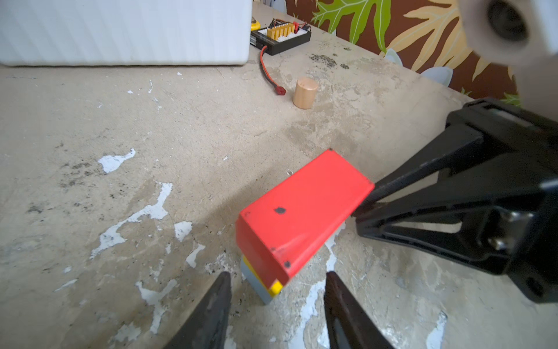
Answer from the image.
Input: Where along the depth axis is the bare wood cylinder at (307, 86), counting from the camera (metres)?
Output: 0.264 m from the camera.
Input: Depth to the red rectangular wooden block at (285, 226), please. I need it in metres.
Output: It's about 0.075 m away.
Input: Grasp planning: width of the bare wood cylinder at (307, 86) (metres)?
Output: Somewhere near 0.029 m.
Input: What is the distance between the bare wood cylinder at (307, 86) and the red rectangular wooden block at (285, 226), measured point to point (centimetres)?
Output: About 23.0 cm.
